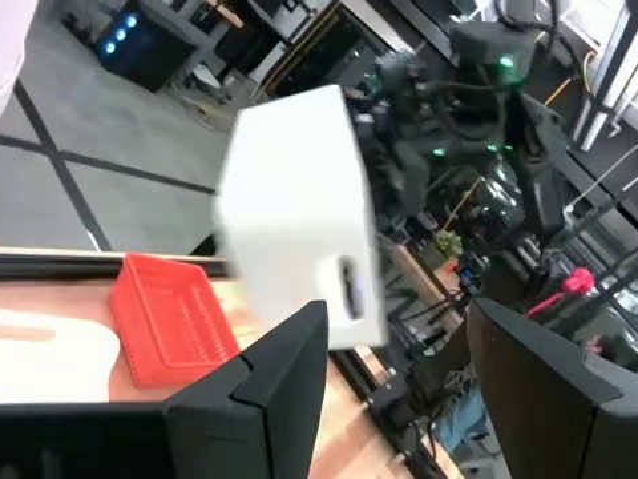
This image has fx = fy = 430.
Pixel [218, 182] is further than pixel [520, 365] by how much? Measure in feet.
10.0 ft
I'd like to know which is nearer the camera: pixel [441, 268] or pixel [624, 173].
pixel [441, 268]
Estimate the distance between the camera and pixel [281, 81]. Measure in feet.
15.3 ft
What depth does the camera see pixel [410, 313] at? Measure in feet.
10.6 ft
Estimate depth: pixel [91, 162]. Measure in feet.
7.3 ft
Determine the distance from pixel [441, 268] to pixel [410, 313]. Measure in feet.
3.3 ft
